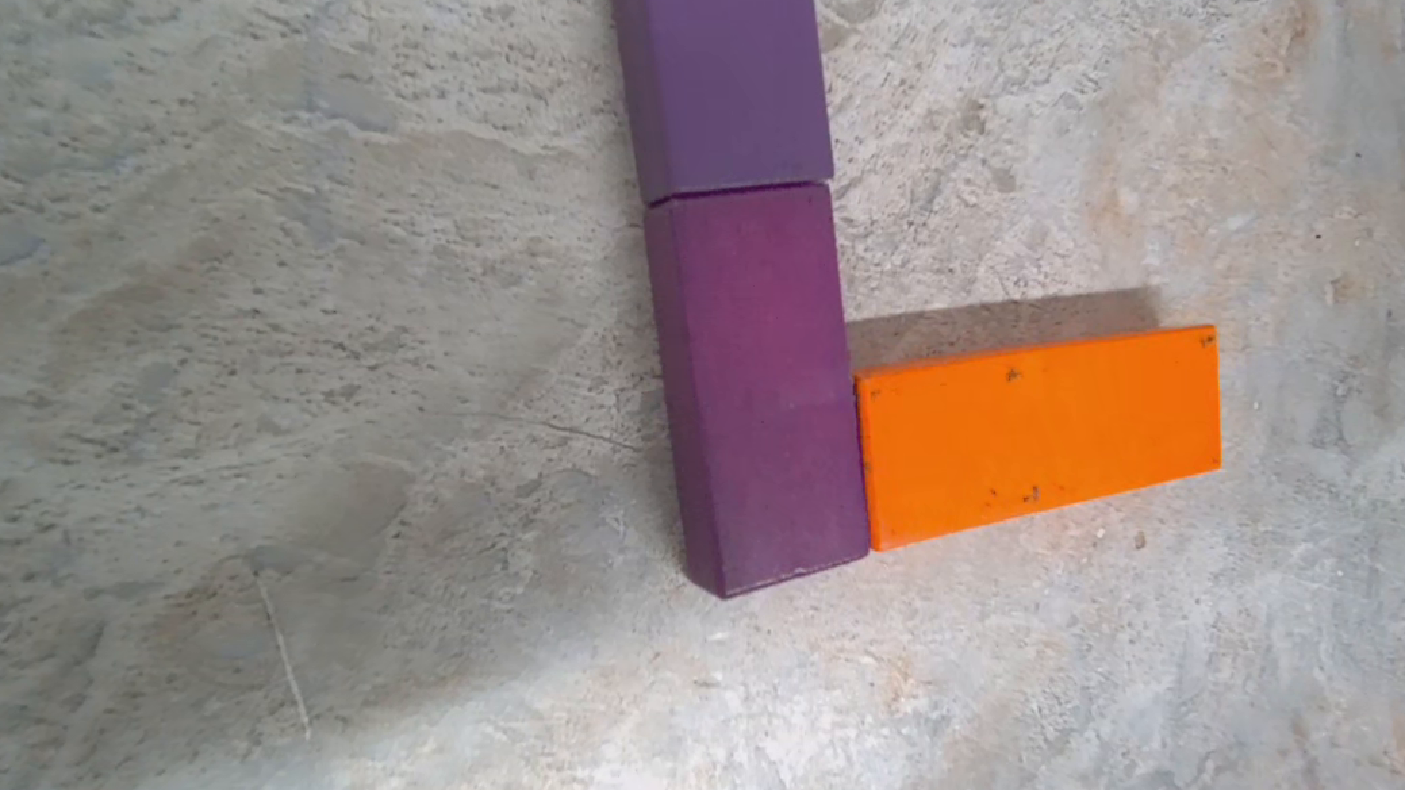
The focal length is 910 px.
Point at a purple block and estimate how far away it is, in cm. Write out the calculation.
Pixel: (761, 391)
Edges: (666, 402), (852, 378)
Size in pixels = √((852 − 666)² + (402 − 378)²) = 188 px
True size ≈ 3.0 cm
Distance from the camera = focal length × true size ÷ size in pixels = 910 × 3.0 ÷ 188 = 14.5 cm
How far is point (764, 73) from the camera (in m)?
0.137
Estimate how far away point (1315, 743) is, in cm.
22.6
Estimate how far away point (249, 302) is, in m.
0.122
